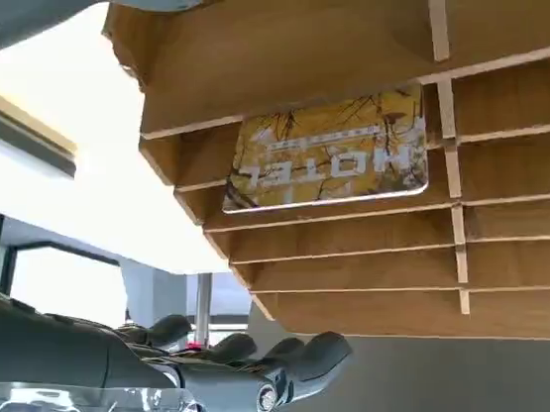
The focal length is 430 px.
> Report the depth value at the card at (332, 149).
113 millimetres
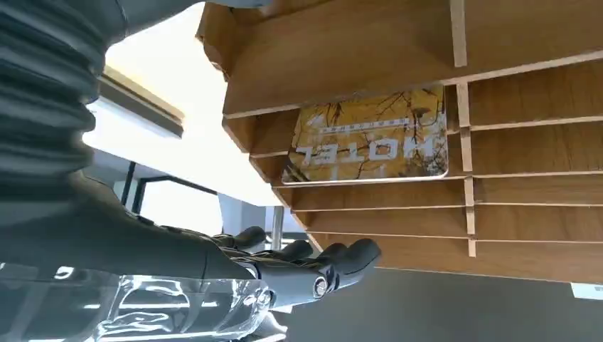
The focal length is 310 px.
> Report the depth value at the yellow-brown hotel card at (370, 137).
100 millimetres
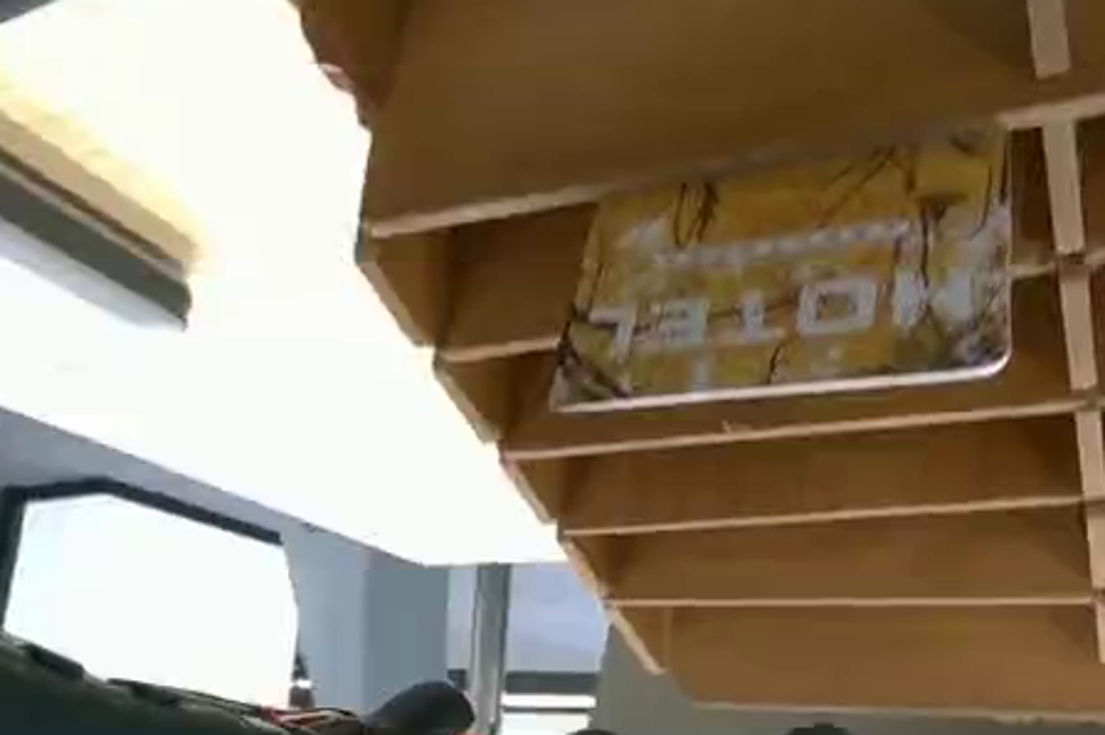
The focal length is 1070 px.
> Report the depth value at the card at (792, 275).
124 millimetres
